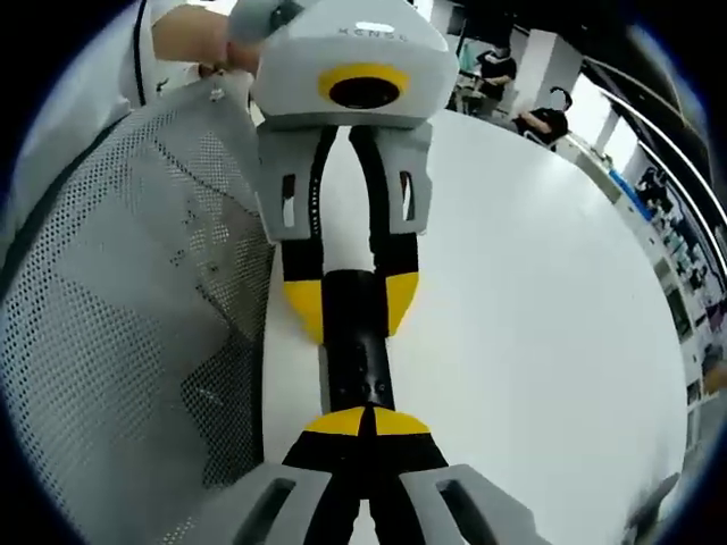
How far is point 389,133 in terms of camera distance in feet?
0.333

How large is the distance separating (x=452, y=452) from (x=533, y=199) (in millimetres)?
396

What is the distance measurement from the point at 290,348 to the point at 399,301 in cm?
7.7

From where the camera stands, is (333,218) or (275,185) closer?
(275,185)

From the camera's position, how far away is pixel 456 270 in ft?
0.662

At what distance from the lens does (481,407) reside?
0.141 meters

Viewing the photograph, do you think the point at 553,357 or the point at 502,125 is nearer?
the point at 553,357

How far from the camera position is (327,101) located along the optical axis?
0.067m

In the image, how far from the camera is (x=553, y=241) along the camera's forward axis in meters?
0.258

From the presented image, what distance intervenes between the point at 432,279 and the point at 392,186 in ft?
0.323

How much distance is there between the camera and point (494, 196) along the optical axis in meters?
0.286

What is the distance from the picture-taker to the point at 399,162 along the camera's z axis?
0.110 meters

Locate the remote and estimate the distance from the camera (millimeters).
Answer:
(354, 354), 140 millimeters

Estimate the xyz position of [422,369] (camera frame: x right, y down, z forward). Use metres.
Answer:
(0.038, 0.053, 0.153)

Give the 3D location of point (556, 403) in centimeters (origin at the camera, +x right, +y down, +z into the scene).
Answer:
(16.5, 9.7, 14.2)

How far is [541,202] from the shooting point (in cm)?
31.4

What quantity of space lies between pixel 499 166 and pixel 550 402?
1.340 feet

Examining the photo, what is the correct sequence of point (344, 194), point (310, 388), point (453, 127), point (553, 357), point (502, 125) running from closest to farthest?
point (310, 388)
point (553, 357)
point (344, 194)
point (453, 127)
point (502, 125)
